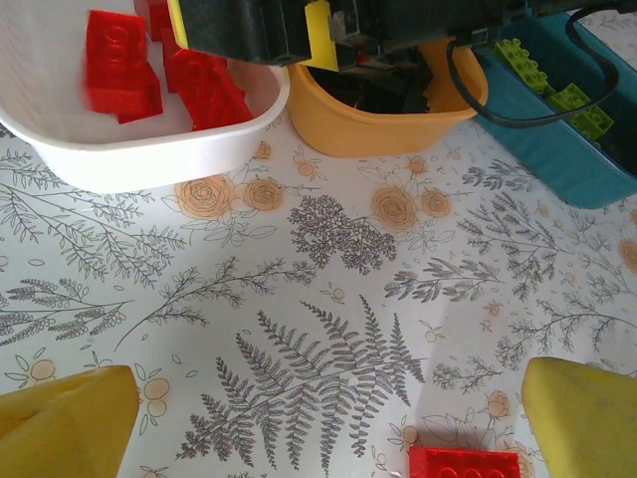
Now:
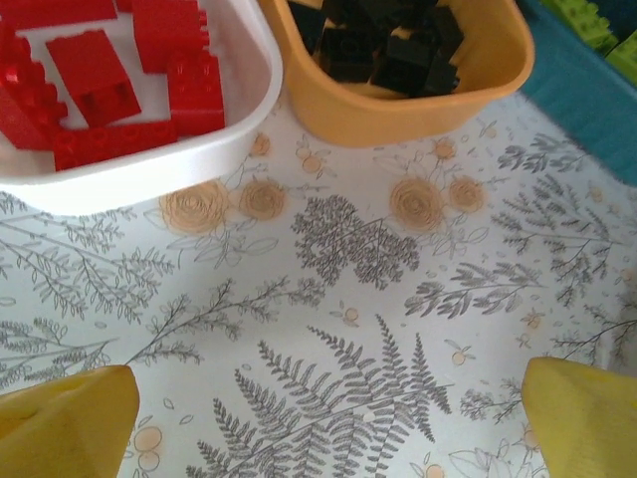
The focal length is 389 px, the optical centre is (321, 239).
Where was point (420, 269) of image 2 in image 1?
[397, 260]
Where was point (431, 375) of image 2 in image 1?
[407, 349]
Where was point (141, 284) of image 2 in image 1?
[156, 256]
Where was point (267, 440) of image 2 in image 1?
[263, 396]
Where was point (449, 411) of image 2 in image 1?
[423, 381]
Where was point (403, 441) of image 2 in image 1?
[383, 404]
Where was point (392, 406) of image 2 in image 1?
[373, 373]
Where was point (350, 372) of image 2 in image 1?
[337, 342]
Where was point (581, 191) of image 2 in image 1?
[531, 207]
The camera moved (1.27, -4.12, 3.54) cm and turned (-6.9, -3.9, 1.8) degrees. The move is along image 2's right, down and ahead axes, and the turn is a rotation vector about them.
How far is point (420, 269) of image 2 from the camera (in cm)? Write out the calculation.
Match in image 1: (397, 260)
Lens distortion: small
With the camera's turn undone = (397, 260) rotated by (6.9, 3.9, -1.8) degrees = (425, 210)
Shift in y = 210 − 269 = -59 px
Pixels from centre = 210 − 239 = -29 px
Depth = (focal length × move down − pixels from centre × move ahead) ÷ shift = (389 × (-4.12) − (-29) × 3.54) ÷ (-59) = (-1602.68 − (-102.66)) ÷ (-59) = -1500.02 ÷ (-59) = 25.4 cm
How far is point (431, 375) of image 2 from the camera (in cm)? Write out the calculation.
Match in image 1: (407, 349)
Lens distortion: small
With the camera's turn undone = (407, 349) rotated by (6.9, 3.9, -1.8) degrees = (435, 298)
Shift in y = 298 − 375 = -77 px
Pixels from centre = 298 − 239 = 59 px
Depth = (focal length × move down − pixels from centre × move ahead) ÷ shift = (389 × (-4.12) − 59 × 3.54) ÷ (-77) = (-1602.68 − 208.86) ÷ (-77) = -1811.54 ÷ (-77) = 23.5 cm
